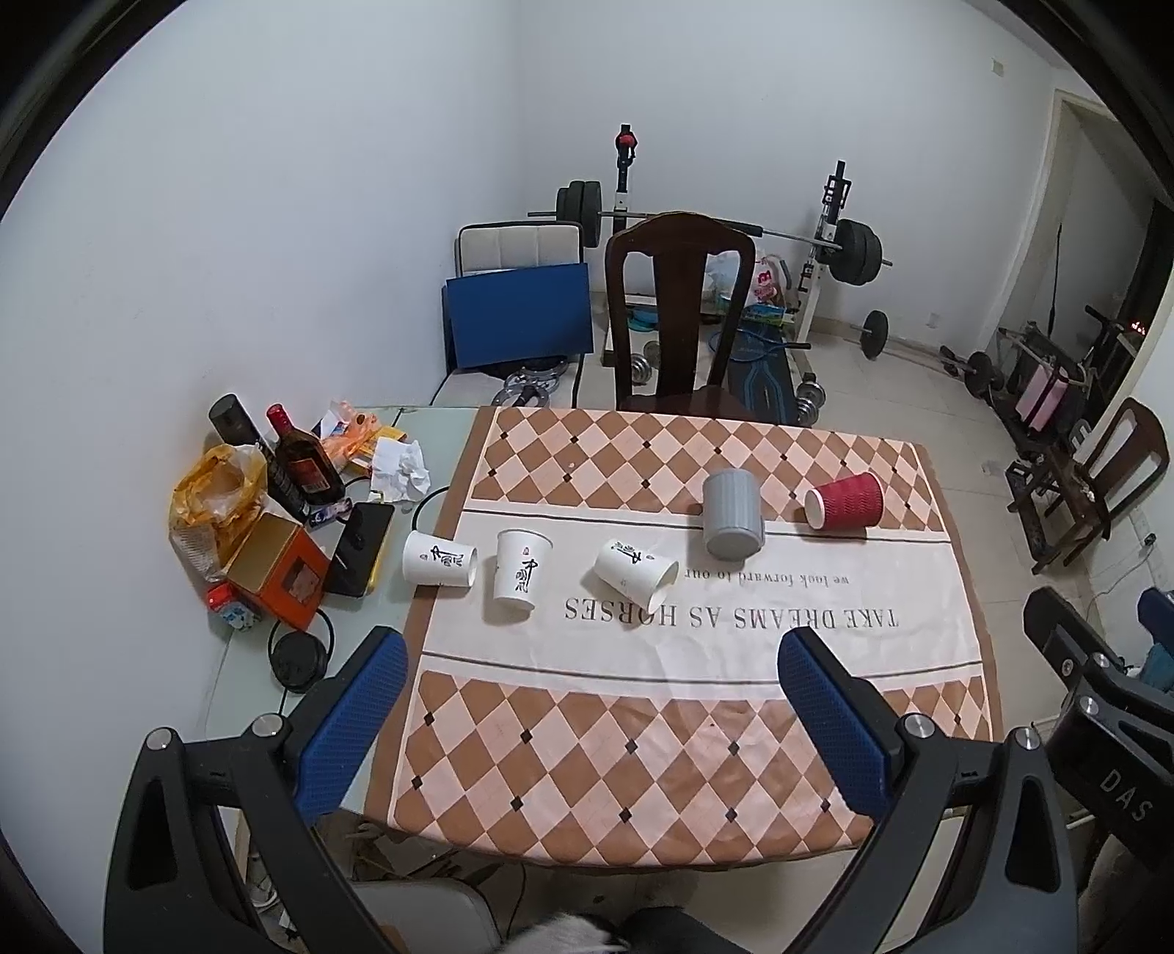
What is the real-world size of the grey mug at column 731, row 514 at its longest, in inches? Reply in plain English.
The longest measurement of the grey mug at column 731, row 514 is around 5.0 in.
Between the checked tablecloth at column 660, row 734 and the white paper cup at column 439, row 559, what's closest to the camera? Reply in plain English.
Between the checked tablecloth at column 660, row 734 and the white paper cup at column 439, row 559, the one closer to the camera is the checked tablecloth.
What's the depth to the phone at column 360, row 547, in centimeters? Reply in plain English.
In this image, the depth of the phone at column 360, row 547 is roughly 58.7 cm.
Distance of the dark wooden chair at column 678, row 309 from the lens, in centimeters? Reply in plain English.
From the lens, the dark wooden chair at column 678, row 309 is about 112.3 cm away.
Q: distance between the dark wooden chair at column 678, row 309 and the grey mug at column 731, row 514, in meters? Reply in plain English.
A straight line from the dark wooden chair at column 678, row 309 to the grey mug at column 731, row 514 would be 0.777 m long.
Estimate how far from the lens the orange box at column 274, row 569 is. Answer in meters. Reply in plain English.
Relative to the camera, the orange box at column 274, row 569 sits at a depth of 0.456 m.
